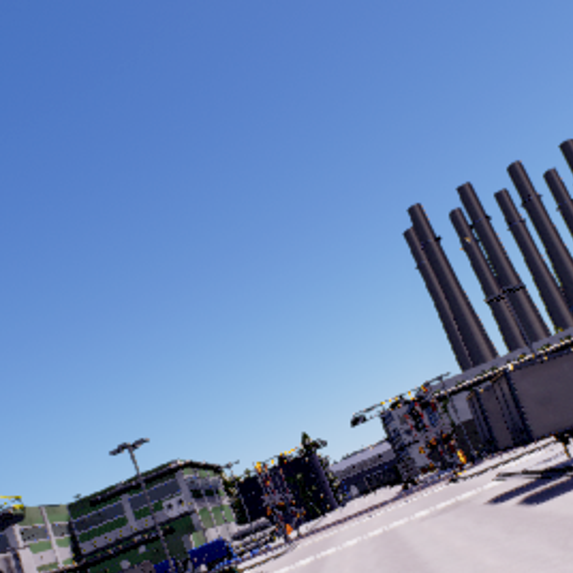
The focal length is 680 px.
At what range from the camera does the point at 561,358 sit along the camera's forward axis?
80.0 feet

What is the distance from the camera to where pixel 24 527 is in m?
75.7

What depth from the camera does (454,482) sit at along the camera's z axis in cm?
5530

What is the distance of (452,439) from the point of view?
6107cm

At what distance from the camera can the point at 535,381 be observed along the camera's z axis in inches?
954

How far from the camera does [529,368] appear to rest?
24380 mm

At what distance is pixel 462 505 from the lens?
31364 millimetres
